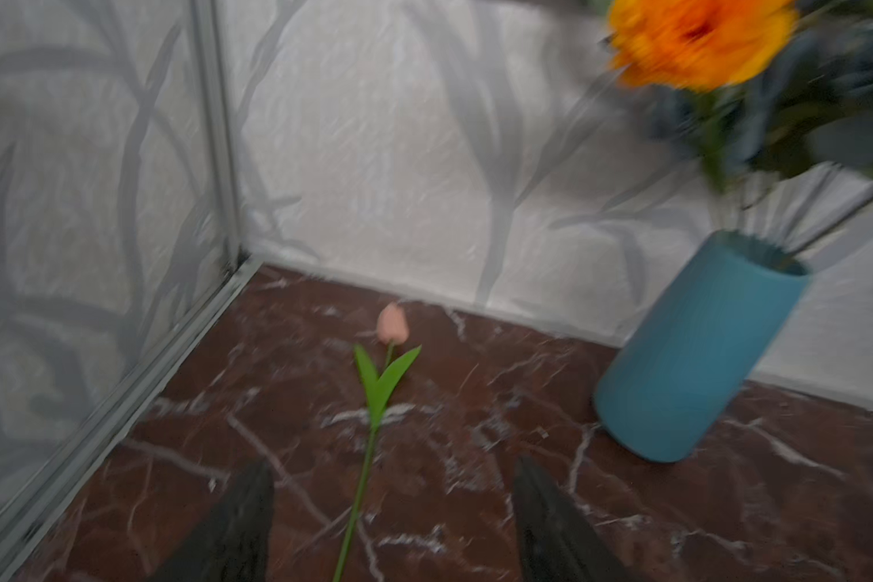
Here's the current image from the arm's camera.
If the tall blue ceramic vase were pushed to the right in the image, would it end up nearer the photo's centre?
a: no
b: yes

a

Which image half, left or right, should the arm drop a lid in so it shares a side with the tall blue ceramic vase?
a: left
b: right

b

